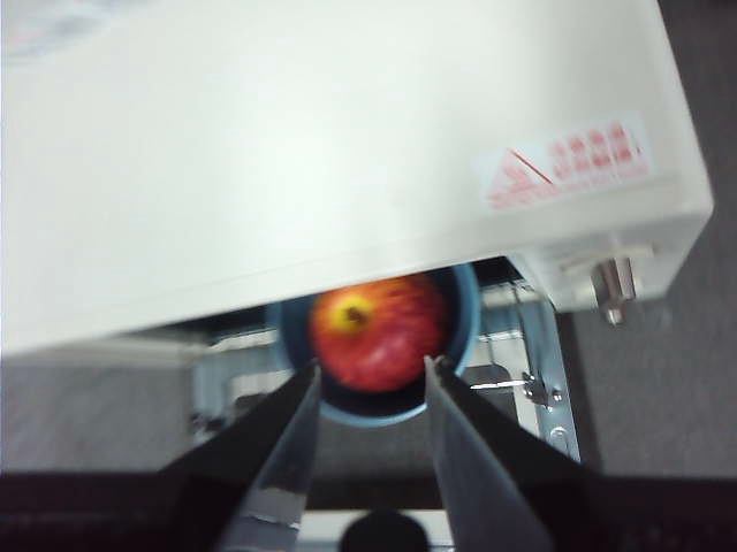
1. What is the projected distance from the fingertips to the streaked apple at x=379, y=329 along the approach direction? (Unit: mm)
about 117 millimeters
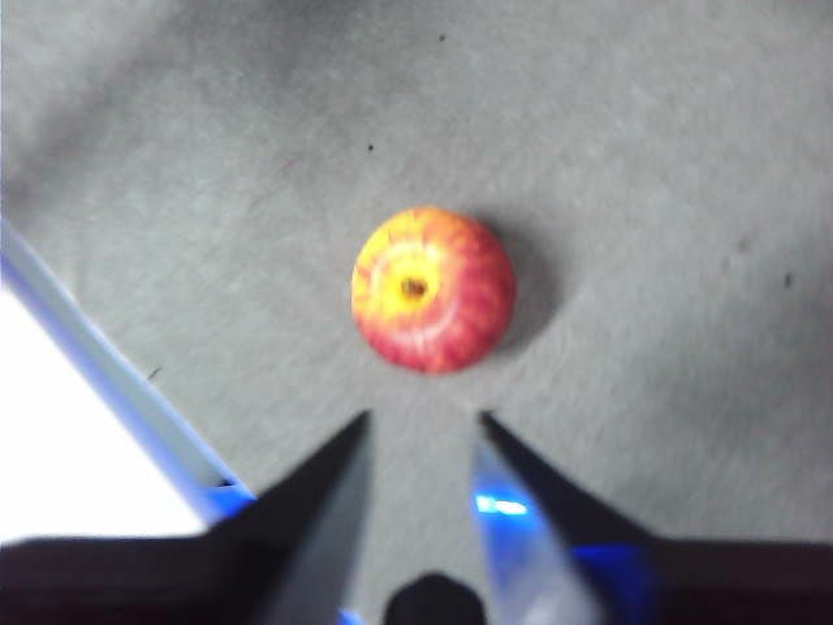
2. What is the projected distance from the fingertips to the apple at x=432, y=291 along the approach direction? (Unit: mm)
about 120 millimeters
